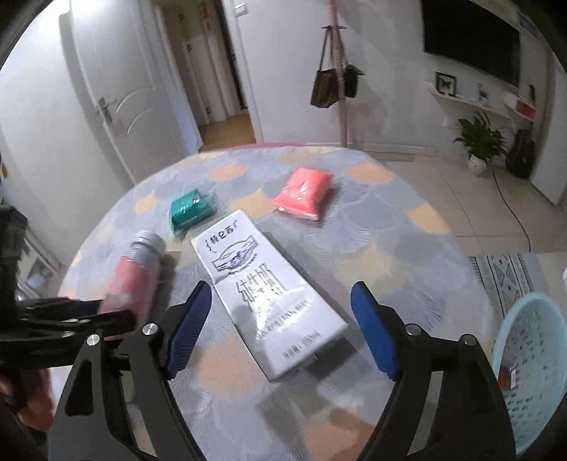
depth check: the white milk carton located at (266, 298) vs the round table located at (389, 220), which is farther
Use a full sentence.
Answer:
Of the pair the white milk carton located at (266, 298) and the round table located at (389, 220), the one farther out is the round table.
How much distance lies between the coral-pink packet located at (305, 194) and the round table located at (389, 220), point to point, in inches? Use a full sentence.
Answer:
The coral-pink packet located at (305, 194) and the round table located at (389, 220) are 3.5 in apart.
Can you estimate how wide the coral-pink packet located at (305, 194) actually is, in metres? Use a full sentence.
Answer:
The width across the coral-pink packet located at (305, 194) works out to 0.043 m.
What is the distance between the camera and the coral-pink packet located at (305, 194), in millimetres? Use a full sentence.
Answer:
From where the picture was taken, the coral-pink packet located at (305, 194) is about 217 mm away.
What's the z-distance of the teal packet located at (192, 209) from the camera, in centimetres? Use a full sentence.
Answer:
In this image, the depth of the teal packet located at (192, 209) is roughly 23.5 cm.
